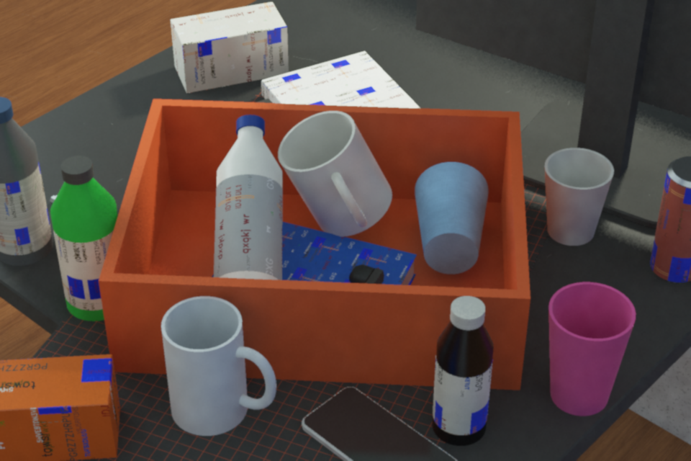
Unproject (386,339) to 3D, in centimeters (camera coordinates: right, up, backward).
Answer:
(3.9, -10.3, -130.9)

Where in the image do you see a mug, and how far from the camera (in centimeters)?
[340,181], 139.3 centimeters

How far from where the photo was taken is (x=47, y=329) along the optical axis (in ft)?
4.730

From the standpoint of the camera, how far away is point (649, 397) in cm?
223.2

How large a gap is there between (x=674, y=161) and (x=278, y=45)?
0.559 metres

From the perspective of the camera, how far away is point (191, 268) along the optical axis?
4.842ft

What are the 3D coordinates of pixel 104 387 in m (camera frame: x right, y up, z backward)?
(-0.218, -0.142, -1.245)

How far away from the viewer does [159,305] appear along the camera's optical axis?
4.265 ft

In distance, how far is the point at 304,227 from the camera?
4.865 feet

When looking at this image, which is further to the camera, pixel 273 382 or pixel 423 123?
pixel 423 123

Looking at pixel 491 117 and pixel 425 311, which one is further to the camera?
pixel 491 117

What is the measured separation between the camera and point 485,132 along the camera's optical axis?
1501mm

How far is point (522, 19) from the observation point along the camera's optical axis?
5.141 feet

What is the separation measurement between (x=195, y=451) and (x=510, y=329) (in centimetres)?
31.5

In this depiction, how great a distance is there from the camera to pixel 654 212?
1536mm

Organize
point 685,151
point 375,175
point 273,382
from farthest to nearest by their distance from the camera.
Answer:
point 685,151 → point 375,175 → point 273,382

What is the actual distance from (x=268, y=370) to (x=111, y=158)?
48.4cm

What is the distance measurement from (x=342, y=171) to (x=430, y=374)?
229mm
